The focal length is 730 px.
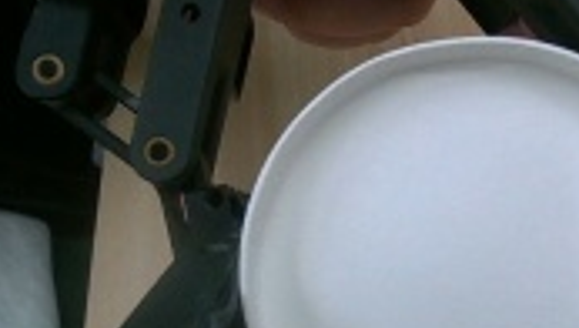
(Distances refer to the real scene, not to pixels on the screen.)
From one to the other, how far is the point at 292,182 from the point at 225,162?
0.727ft

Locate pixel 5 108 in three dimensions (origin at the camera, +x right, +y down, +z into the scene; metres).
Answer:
(-0.156, -0.029, 0.443)

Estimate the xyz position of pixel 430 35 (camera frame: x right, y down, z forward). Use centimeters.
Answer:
(5.9, -5.4, 30.5)

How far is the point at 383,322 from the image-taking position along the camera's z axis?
0.255 feet

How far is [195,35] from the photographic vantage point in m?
0.128

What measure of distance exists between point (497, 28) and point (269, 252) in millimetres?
97

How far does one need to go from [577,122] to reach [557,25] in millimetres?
52

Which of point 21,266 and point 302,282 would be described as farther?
point 21,266

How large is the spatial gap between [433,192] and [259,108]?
0.238 meters

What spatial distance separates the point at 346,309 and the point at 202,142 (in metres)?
0.054

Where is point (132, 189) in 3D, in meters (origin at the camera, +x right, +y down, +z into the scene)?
(-0.064, 0.011, 0.317)

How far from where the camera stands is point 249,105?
319 mm

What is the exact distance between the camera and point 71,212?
15.86 inches

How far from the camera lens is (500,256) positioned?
0.254 ft

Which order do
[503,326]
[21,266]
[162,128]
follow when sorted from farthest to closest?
[21,266], [162,128], [503,326]

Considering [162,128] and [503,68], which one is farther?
[162,128]

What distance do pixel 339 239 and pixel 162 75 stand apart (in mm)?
56

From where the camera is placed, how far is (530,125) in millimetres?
81

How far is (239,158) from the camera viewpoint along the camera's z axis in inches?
11.90

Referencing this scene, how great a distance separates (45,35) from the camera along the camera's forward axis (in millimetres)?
131

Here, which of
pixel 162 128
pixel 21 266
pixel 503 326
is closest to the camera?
pixel 503 326

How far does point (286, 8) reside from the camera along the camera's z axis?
0.173m

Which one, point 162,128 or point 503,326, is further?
point 162,128
